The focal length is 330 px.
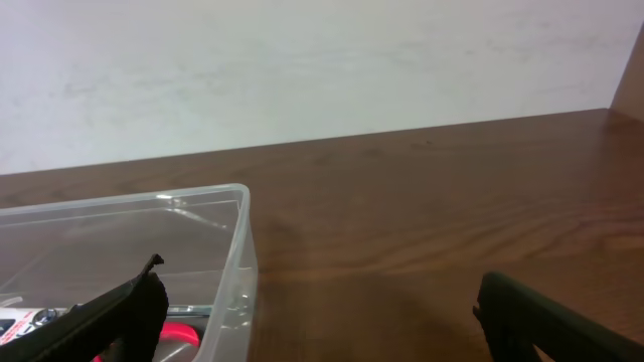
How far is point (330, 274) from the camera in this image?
32.9cm

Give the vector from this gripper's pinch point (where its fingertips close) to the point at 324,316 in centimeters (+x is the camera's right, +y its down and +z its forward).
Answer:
(0.5, 8.6, 19.2)

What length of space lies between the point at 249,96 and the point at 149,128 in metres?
0.20

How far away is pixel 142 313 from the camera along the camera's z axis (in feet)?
0.28

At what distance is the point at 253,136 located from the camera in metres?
0.61

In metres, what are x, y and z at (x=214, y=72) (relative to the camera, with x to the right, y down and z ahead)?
(-0.174, -0.179, 0.545)

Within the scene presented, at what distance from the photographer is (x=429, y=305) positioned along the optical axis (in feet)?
0.93

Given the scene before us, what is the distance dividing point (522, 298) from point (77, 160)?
0.75 m

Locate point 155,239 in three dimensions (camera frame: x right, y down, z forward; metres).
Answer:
(-0.164, 0.060, 0.325)

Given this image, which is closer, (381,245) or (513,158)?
(381,245)

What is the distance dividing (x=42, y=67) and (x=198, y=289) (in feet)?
1.59

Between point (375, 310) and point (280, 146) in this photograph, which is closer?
point (375, 310)

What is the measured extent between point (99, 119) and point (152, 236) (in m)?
0.38

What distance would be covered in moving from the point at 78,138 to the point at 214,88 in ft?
0.91

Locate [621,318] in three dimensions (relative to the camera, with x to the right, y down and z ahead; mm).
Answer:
(238, 109, 256)

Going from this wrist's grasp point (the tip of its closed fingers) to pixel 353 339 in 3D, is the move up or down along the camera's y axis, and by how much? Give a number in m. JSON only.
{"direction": "down", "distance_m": 0.096}

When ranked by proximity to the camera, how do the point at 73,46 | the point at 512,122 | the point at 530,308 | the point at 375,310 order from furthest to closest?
1. the point at 512,122
2. the point at 73,46
3. the point at 375,310
4. the point at 530,308

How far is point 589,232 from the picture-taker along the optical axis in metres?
0.34

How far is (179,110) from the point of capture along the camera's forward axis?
1.888ft

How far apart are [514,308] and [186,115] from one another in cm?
59.6

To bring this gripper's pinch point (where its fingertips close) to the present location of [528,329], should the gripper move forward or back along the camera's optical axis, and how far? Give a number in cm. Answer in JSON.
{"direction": "back", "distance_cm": 2.4}

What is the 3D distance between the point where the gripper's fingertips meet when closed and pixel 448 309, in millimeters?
229

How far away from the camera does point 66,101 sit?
0.56m

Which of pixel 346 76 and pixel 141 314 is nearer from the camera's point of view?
pixel 141 314

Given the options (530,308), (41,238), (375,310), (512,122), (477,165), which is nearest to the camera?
(530,308)

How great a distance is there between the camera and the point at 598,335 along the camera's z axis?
0.06 meters

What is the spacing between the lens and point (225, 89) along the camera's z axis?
56.1 cm
